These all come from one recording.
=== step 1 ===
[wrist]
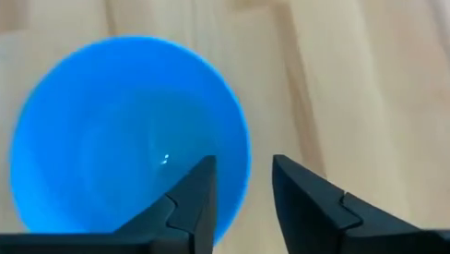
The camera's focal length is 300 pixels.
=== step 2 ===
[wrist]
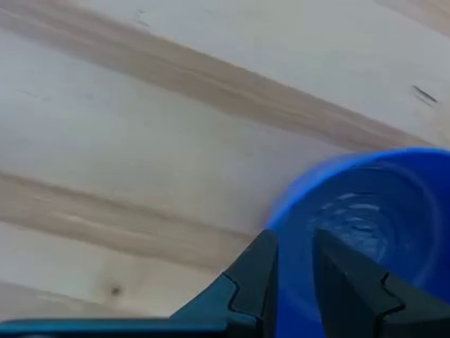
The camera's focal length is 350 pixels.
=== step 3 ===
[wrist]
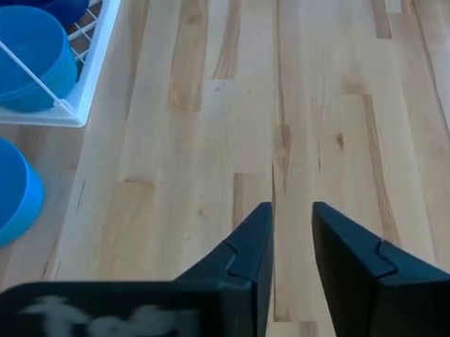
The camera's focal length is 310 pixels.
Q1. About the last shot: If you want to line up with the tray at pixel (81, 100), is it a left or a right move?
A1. left

